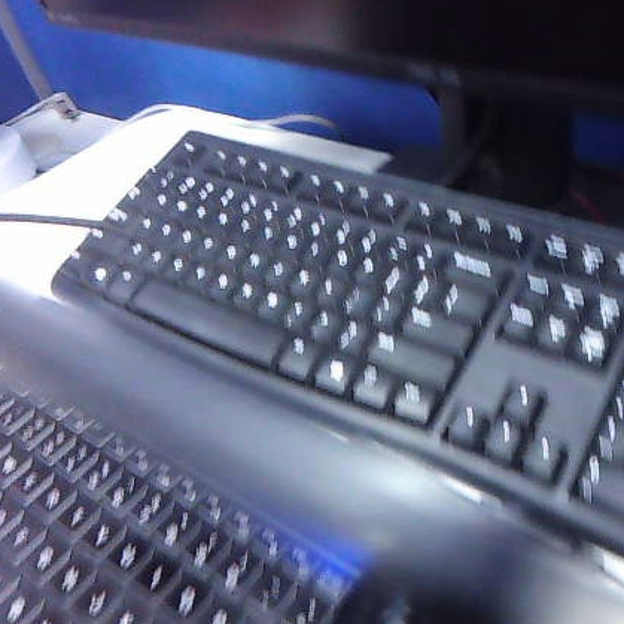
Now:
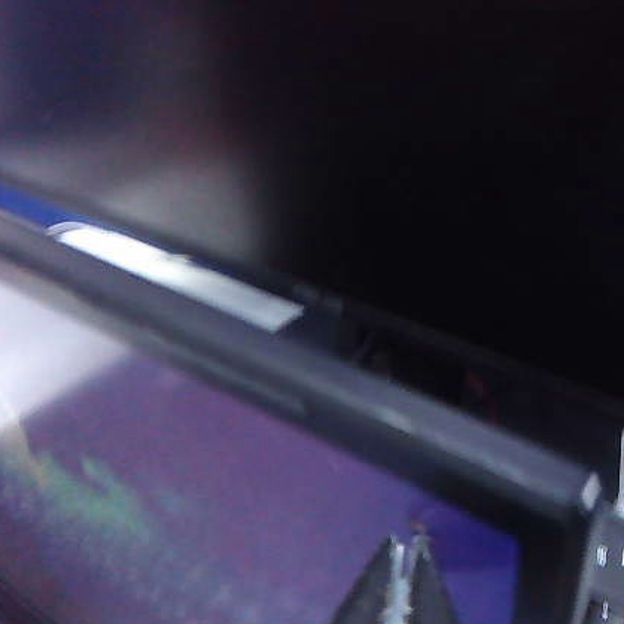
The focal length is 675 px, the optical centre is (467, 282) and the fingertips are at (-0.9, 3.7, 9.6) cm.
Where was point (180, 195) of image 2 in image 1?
[274, 13]
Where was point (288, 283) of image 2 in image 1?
[396, 66]
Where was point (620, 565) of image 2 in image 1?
out of view
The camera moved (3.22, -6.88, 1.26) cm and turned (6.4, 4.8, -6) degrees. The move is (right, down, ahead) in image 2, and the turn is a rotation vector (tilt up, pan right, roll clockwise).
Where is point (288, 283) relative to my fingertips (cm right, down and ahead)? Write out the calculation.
Same point in image 1: (396, 66)
Lens distortion: small
Corrected for the turn = (396, 66) rotated by (-6.4, -4.8, 6) degrees = (360, 136)
Parallax in y = 136 − 283 = -147 px
Pixels from centre = 136 − 282 = -146 px
Depth = (focal length × move down − pixels from centre × move ahead) ÷ parallax = (675 × (-6.88) − (-146) × 1.26) ÷ (-147) = (-4644 − (-183.96)) ÷ (-147) = -4460.04 ÷ (-147) = 30.3 cm
Right of the camera = (x − centre x) × depth ÷ focal length = (288 − 467) × 30.3 ÷ 675 = -8.0 cm
Down from the camera = (y − centre y) × depth ÷ focal length = (283 − 282) × 30.3 ÷ 675 = 0.0 cm
Offset = (right, down, depth) − fingertips = (-8.0, 0.0, 30.3) − (-0.9, 3.7, 9.6) = (-7.1, -3.7, 20.7) cm
If I closed now, would that point be between the fingertips? no
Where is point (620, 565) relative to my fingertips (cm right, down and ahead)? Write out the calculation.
Same point in image 1: out of view, so can't triangulate
Depth by eye ≈ 31.0 cm
Right of the camera = (x − centre x) × depth ÷ focal length = (620 − 467) × 31.0 ÷ 675 = 7.0 cm
Down from the camera = (y − centre y) × depth ÷ focal length = (565 − 282) × 31.0 ÷ 675 = 13.0 cm
Offset = (right, down, depth) − fingertips = (7.0, 13.0, 31.0) − (-0.9, 3.7, 9.6) = (7.9, 9.3, 21.4) cm
If I closed now, would that point be between the fingertips? no
